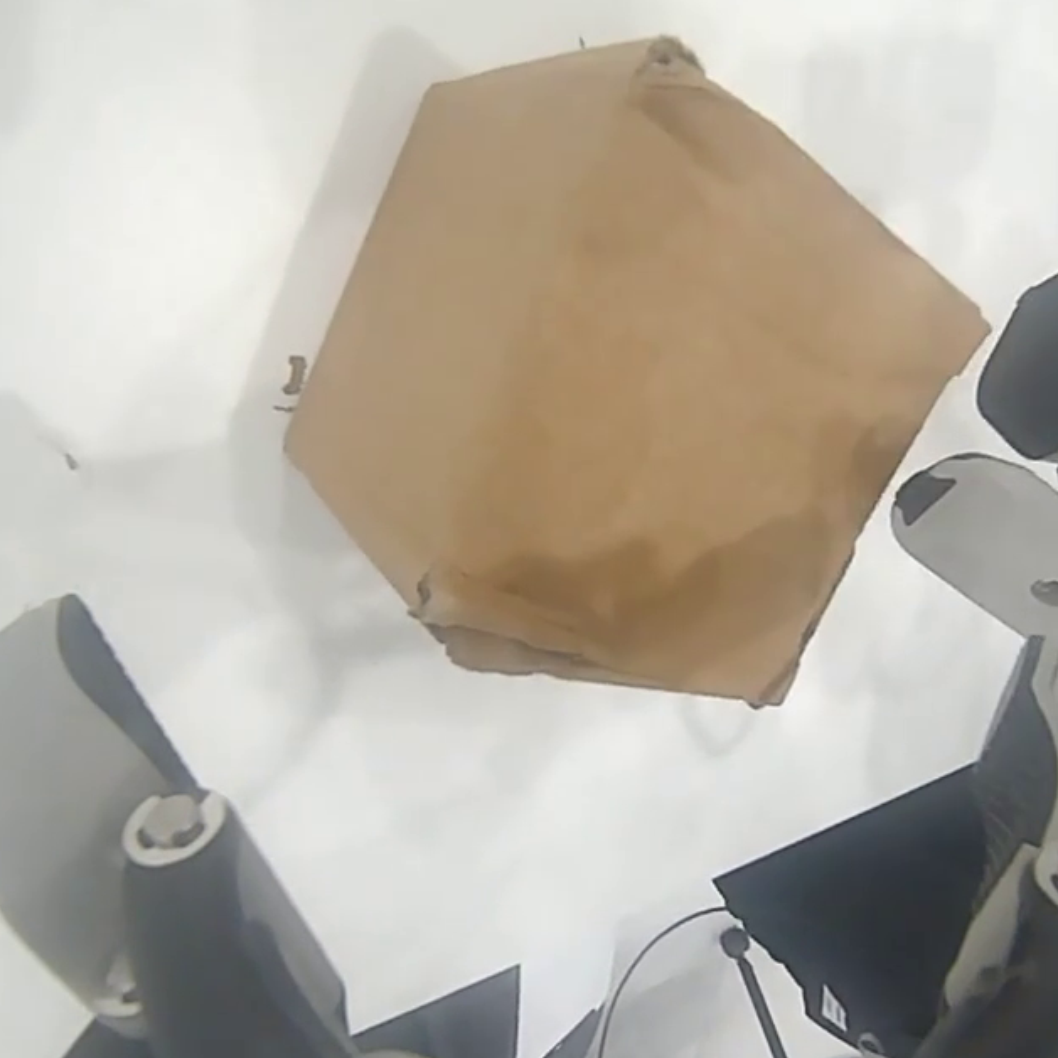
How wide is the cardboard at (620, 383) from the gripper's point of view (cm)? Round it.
11 cm.
